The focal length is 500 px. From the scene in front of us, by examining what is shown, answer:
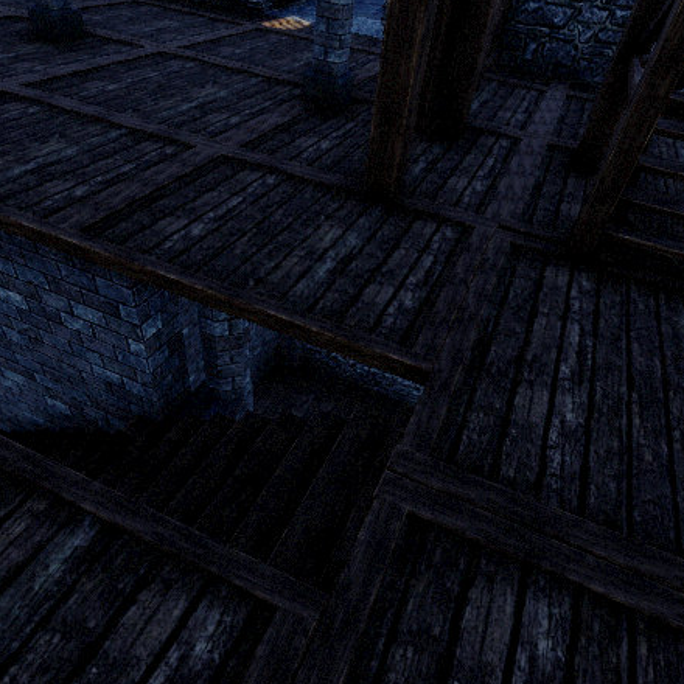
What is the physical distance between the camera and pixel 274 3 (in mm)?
11689

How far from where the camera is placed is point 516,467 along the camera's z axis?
259 cm

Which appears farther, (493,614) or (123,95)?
(123,95)

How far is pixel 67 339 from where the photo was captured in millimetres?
4734

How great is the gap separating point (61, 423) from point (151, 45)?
618 centimetres

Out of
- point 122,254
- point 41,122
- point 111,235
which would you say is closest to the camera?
point 122,254

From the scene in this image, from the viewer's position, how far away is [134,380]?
4.67 metres

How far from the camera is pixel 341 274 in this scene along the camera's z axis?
3824mm

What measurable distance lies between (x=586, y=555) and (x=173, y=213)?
3847 mm

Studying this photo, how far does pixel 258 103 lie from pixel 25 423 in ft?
16.9

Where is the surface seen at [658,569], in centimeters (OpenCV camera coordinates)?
(143, 103, 219)

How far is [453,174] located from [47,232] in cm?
401

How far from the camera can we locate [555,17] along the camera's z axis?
30.8ft

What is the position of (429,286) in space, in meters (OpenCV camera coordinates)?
(0.67, -0.41, 3.82)

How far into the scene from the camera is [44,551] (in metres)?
2.02

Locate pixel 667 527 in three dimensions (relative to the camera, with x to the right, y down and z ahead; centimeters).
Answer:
(161, 92, 240)

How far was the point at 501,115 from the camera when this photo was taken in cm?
752

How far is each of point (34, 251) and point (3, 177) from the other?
0.85 metres

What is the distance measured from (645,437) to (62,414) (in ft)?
18.9

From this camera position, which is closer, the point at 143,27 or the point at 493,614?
the point at 493,614

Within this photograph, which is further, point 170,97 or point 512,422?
point 170,97

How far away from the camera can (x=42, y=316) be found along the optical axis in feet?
15.3

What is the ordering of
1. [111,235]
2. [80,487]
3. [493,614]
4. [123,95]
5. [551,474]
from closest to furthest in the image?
[493,614], [80,487], [551,474], [111,235], [123,95]
